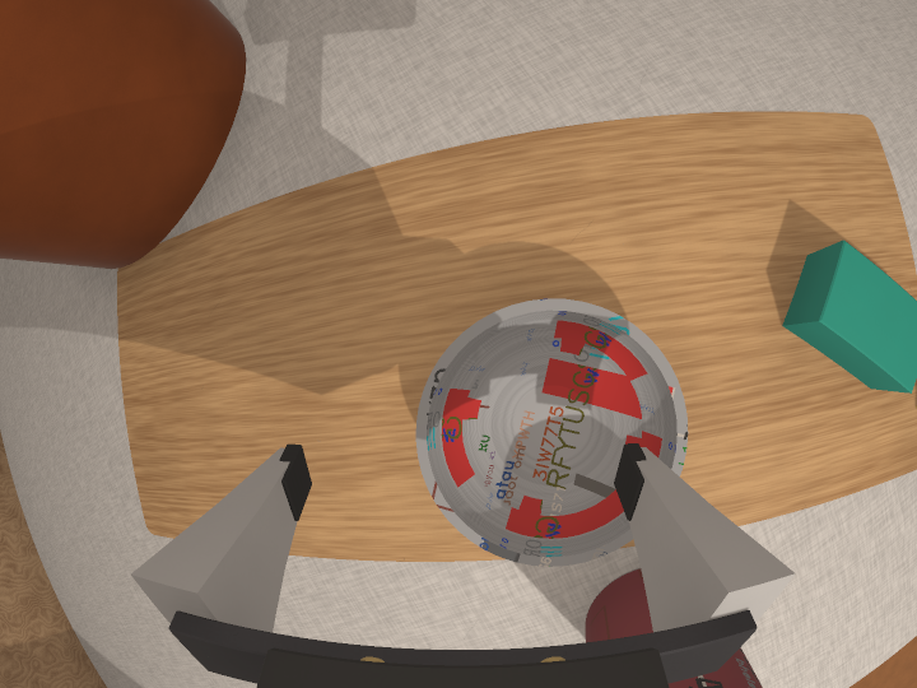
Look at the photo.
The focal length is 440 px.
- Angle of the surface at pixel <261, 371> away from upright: 90°
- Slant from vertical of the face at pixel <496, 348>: 35°
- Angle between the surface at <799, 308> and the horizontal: 90°
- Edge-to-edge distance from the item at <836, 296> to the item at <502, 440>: 0.071 m
